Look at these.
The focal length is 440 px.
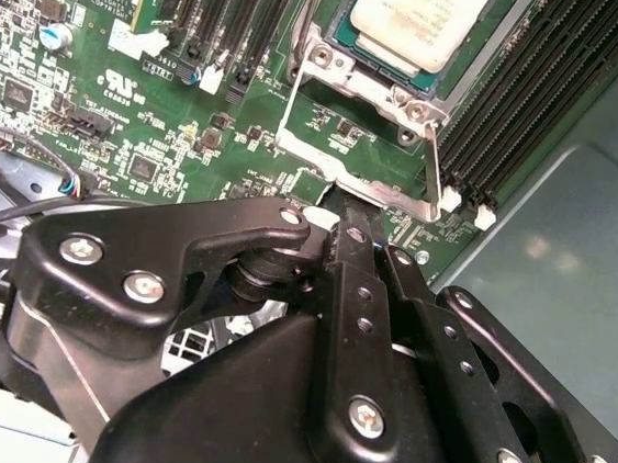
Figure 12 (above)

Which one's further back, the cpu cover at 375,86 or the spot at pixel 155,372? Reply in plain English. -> The farther one is the cpu cover at 375,86.
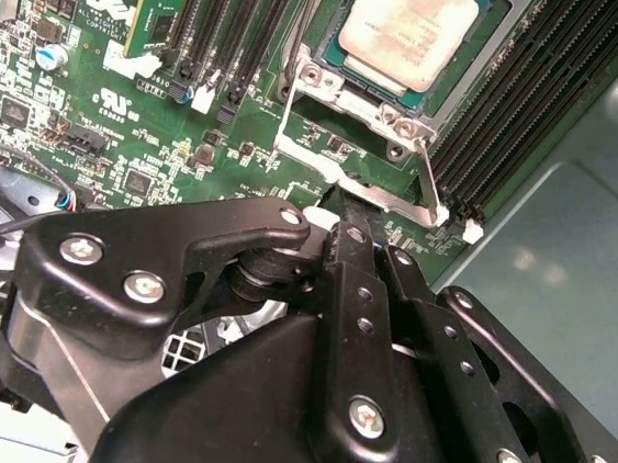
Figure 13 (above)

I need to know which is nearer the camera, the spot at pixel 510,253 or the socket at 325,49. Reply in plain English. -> the socket at 325,49
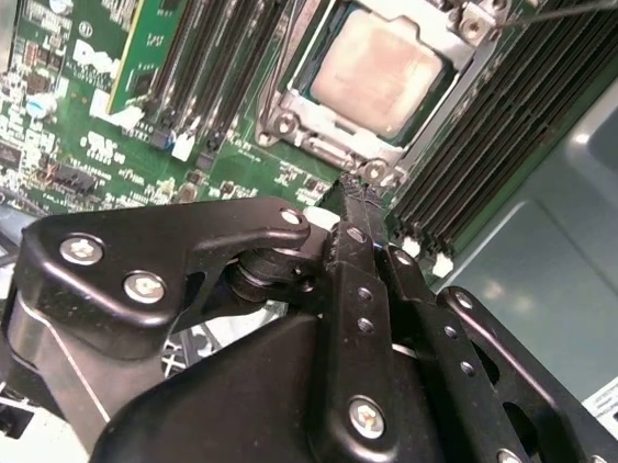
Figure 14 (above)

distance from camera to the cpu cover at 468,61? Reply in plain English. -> Approximately 0.171 meters.
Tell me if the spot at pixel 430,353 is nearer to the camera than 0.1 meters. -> Yes.
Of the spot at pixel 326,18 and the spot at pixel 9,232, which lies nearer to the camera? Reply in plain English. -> The spot at pixel 326,18 is closer.
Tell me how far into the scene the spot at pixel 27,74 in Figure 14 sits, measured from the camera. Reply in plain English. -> About 0.185 meters from the camera.
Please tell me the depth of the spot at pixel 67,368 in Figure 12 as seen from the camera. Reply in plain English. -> Looks like 0.065 meters.
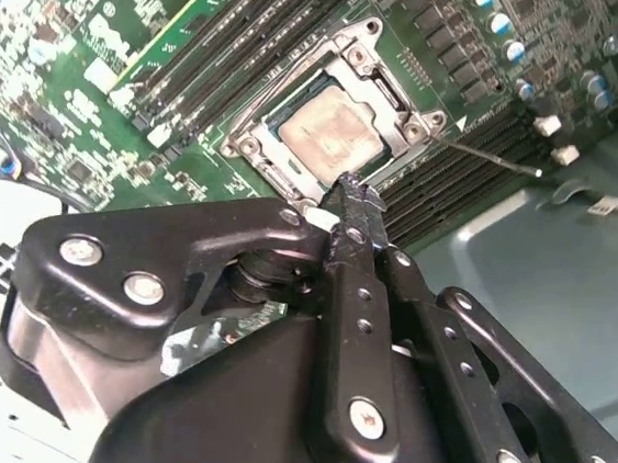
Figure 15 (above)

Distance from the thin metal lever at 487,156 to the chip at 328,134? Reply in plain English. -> Best guess: 0.084 meters.
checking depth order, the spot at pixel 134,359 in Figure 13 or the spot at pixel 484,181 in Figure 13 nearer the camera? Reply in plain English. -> Pretty sure it's the spot at pixel 134,359 in Figure 13.
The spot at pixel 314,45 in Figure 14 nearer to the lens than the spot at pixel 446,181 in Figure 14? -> Yes.
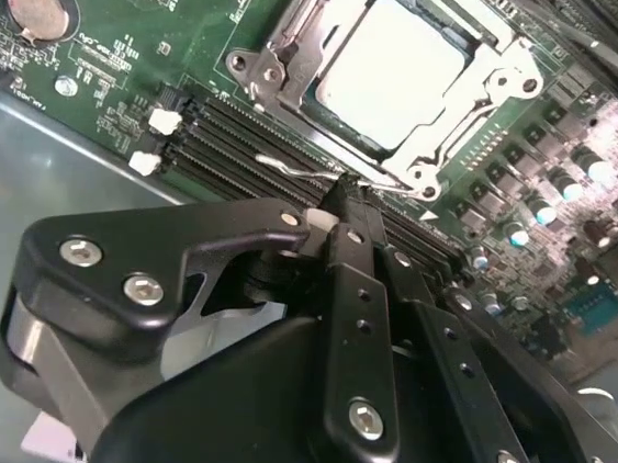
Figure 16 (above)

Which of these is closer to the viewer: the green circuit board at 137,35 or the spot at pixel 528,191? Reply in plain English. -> the green circuit board at 137,35
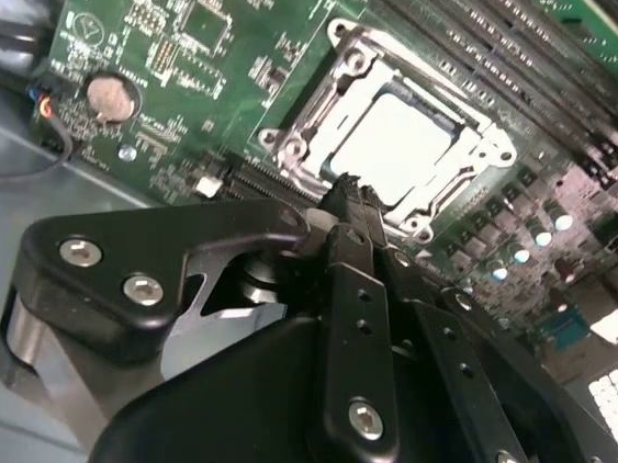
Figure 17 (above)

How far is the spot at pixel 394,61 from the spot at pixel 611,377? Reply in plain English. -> Estimated: 0.196 meters.
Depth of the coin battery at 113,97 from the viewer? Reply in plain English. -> 0.189 meters, roughly.
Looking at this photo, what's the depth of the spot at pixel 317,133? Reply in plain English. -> Its depth is about 0.191 meters.
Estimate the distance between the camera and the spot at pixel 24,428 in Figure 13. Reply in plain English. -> Close to 0.191 meters.
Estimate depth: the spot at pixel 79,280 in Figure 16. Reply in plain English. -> 0.066 meters from the camera.
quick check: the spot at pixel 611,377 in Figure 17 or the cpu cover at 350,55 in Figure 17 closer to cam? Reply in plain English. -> Looks like the cpu cover at 350,55 in Figure 17.
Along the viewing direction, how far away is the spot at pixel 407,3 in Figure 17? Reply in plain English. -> Roughly 0.163 meters from the viewpoint.
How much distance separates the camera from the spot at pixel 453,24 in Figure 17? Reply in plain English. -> About 0.166 meters from the camera.
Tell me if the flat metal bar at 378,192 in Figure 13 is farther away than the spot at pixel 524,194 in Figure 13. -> No.
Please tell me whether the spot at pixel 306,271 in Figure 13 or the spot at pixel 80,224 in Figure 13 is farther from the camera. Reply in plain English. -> The spot at pixel 306,271 in Figure 13, by depth.
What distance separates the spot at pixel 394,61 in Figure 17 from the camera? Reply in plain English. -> Around 0.175 meters.
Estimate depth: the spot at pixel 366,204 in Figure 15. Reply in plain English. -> It's 0.150 meters away.
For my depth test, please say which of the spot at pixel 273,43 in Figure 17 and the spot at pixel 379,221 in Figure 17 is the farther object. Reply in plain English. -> The spot at pixel 273,43 in Figure 17 is the farther one.
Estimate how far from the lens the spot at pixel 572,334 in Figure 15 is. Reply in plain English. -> 0.167 meters.
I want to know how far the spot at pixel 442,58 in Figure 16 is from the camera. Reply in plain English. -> 0.150 meters or so.
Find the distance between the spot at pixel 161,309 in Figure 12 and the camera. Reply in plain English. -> Approximately 0.068 meters.
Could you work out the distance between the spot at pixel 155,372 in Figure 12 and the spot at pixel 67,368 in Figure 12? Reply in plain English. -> Estimated: 0.012 meters.
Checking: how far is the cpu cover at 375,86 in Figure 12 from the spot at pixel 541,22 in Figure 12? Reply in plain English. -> That's roughly 0.067 meters.
